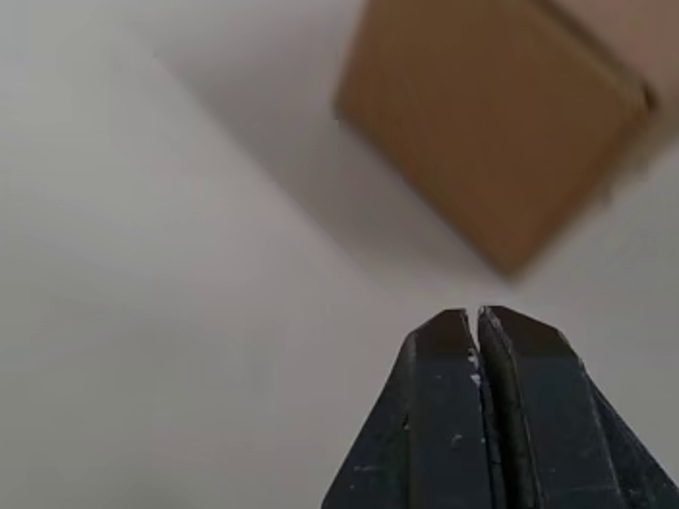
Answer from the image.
| the box at x=575, y=62 z distance from camera | 15.1 cm. |
| camera-to-spot at x=401, y=370 distance | 7.9 cm. |
| the spot at x=505, y=12 camera depth | 15.6 cm. |
| distant one of the spot at x=521, y=502, the spot at x=509, y=22 | The spot at x=509, y=22. |
| measured depth of the spot at x=449, y=428 | 6.7 cm. |
| the spot at x=428, y=349 camera range | 7.8 cm. |
| the spot at x=556, y=455 camera range | 6.3 cm. |
